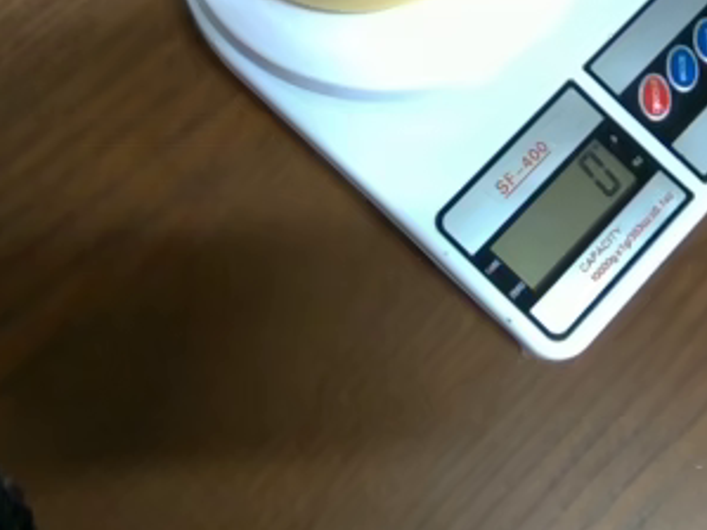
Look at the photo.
The spot at pixel x=521, y=490 sits 24 centimeters from the camera.
The estimated depth of the spot at pixel x=60, y=443 from the camera is 25 centimeters.
The actual distance between the spot at pixel x=400, y=225 and the spot at pixel x=308, y=301 is close to 4 centimeters.
Between the spot at pixel x=521, y=490 and the spot at pixel x=625, y=46, the distance is 15 centimeters.
